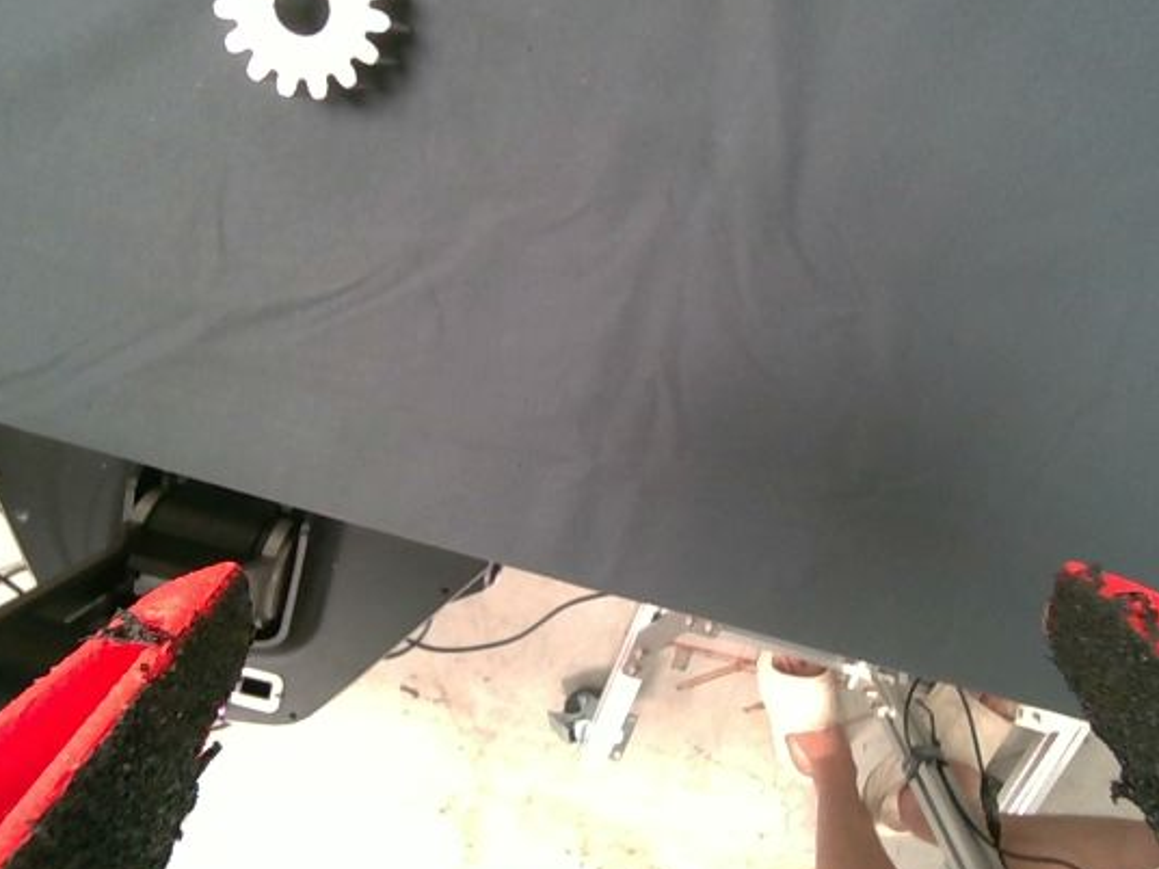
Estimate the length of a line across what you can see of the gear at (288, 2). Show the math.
Physical size ≈ 4.9 cm
Edges: (217, 2), (379, 2)
Apparent size = 379 − 217 = 162 px
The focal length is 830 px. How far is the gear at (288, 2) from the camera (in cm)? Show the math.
Distance from the camera = focal length × physical size / apparent size = 830 × 4.9 / 162 = 25.1 cm
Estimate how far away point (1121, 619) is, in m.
0.084
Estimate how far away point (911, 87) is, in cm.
28.1
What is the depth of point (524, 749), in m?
1.471
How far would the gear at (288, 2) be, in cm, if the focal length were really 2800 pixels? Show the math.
Distance from the camera = focal length × physical size / apparent size = 2800 × 4.9 / 162 = 84.7 cm
